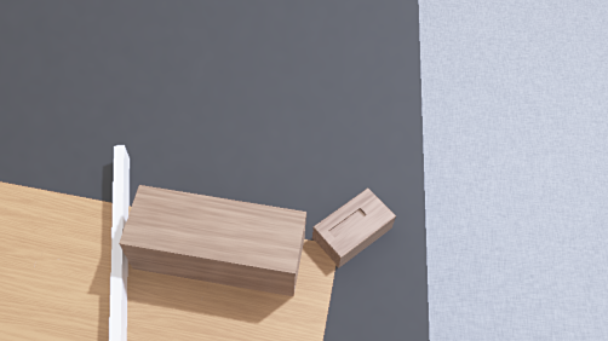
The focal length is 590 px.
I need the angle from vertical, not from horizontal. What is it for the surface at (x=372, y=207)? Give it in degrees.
89°
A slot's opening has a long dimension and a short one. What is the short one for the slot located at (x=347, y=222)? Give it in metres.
0.01 m
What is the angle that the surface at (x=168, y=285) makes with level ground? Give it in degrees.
0°
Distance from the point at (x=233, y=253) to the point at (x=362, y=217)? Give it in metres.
0.13 m
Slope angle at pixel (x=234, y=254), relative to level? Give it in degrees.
0°
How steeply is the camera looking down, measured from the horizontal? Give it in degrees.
58°
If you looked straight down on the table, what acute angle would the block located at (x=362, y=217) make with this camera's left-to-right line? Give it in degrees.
39°
